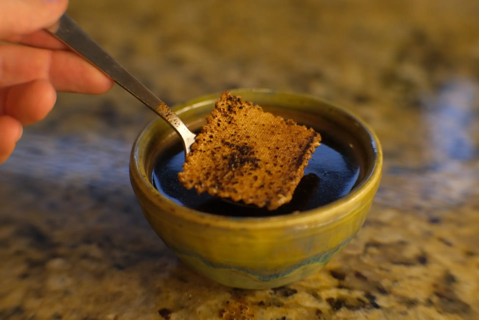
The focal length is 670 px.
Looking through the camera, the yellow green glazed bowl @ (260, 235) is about 25.8 cm away.
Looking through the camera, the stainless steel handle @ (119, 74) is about 29.9 cm away.
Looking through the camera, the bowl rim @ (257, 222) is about 25.7 cm away.
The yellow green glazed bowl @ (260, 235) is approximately 9.7 cm in width.
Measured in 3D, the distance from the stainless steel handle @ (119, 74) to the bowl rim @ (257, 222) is 9.7 cm.
